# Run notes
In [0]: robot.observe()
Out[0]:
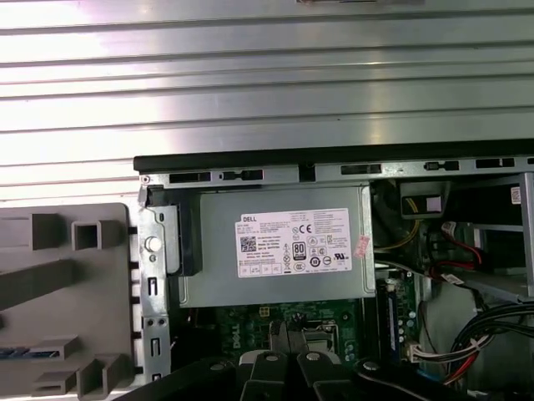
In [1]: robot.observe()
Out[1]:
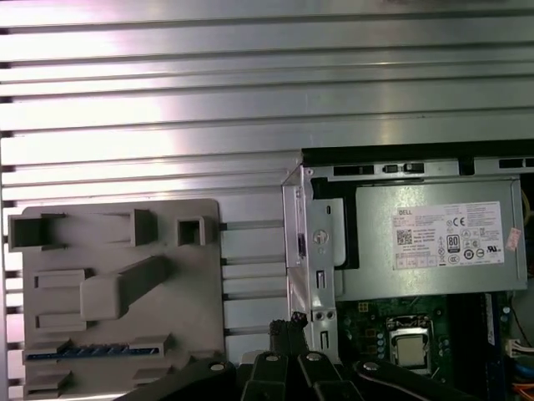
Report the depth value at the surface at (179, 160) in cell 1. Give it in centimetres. 37.9
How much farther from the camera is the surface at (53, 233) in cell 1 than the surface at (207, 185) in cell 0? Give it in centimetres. 15.1
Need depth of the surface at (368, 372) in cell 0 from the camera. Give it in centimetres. 10.5
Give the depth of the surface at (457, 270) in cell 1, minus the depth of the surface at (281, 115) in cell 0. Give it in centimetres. -16.2
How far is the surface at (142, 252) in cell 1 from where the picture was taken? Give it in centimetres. 36.7
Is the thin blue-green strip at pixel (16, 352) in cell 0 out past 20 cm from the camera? Yep.
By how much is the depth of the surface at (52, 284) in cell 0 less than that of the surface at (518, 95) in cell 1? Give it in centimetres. 5.7
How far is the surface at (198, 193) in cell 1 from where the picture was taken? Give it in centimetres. 37.8
